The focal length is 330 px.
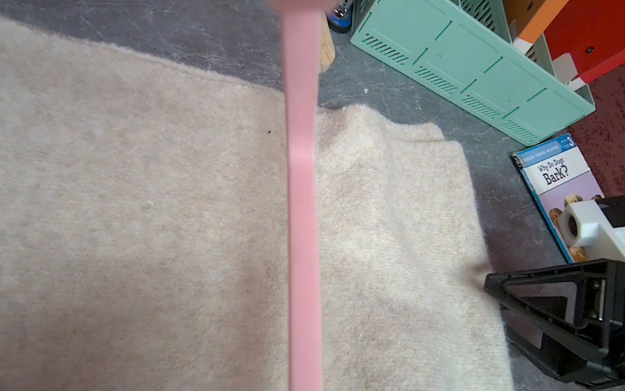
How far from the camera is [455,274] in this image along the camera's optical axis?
29.2 centimetres

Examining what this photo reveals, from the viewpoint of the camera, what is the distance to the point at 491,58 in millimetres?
406

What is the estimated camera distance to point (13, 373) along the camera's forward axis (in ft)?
0.449

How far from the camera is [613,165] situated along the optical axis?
594mm

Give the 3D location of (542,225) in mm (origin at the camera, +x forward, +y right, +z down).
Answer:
(450, 310, 40)

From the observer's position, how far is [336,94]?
36.2 cm

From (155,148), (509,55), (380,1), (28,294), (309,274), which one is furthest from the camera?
(509,55)

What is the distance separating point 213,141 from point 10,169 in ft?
0.363

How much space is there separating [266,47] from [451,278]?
271 millimetres

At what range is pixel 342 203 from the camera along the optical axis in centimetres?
25.6

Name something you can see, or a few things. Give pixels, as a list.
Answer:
- pink hanger (304, 236)

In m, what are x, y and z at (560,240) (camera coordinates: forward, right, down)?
(0.444, 0.330, 0.058)

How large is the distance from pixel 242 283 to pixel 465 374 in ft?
0.626

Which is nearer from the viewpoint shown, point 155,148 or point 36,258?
point 36,258

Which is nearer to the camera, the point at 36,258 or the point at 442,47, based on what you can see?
the point at 36,258

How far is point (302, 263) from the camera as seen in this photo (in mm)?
67

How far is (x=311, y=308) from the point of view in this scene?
0.208 ft

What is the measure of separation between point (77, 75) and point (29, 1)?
0.092 meters
